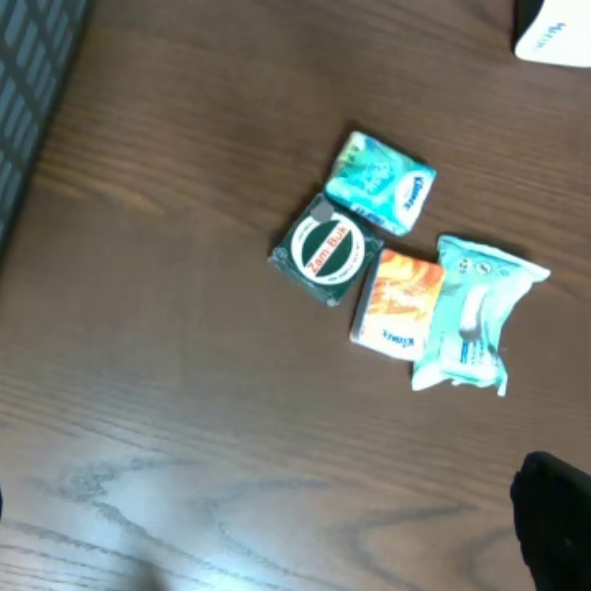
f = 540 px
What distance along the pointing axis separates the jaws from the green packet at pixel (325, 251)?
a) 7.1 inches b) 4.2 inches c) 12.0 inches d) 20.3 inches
c
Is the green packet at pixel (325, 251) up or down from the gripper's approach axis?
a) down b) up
a
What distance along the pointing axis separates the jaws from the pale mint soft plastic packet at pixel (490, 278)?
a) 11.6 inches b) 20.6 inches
a
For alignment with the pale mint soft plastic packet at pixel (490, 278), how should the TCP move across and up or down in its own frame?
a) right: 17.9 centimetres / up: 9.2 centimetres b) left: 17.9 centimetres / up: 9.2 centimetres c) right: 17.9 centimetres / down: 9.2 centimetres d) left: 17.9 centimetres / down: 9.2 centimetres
c
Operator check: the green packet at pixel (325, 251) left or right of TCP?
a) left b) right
b
